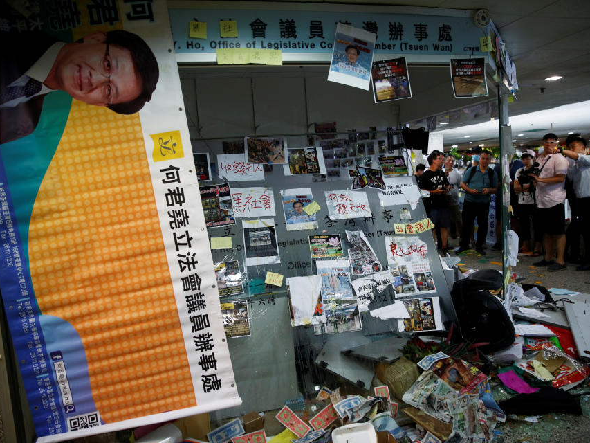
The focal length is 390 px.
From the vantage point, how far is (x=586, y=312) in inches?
132

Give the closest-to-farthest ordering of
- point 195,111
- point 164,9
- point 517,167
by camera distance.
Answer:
1. point 164,9
2. point 195,111
3. point 517,167

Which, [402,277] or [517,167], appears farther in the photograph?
[517,167]

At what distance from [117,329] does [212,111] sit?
2.37 metres

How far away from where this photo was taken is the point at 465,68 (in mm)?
2512

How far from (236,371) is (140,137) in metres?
1.60

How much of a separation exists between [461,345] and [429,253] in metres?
0.72

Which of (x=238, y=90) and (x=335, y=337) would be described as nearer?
(x=335, y=337)

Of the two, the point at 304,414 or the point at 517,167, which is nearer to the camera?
the point at 304,414

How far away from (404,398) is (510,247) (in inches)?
64.9

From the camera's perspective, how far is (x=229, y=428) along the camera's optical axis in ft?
7.42

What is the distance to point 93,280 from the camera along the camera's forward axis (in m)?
1.79

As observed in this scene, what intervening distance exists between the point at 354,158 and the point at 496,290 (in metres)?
1.91

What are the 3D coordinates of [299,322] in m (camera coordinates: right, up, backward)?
(0.03, -0.70, -2.66)

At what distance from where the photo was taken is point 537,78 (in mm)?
4688

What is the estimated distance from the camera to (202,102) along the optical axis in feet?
11.7

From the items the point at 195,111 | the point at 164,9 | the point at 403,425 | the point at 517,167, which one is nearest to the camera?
the point at 164,9

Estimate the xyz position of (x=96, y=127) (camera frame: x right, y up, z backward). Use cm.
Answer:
(-90, 43, -176)

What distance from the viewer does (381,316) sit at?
2816 millimetres

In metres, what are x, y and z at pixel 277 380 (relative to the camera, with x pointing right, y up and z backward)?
(-0.12, -1.06, -2.57)

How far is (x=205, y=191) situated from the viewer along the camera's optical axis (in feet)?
9.30

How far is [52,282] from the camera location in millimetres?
1764

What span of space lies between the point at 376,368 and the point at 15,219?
2.27 meters
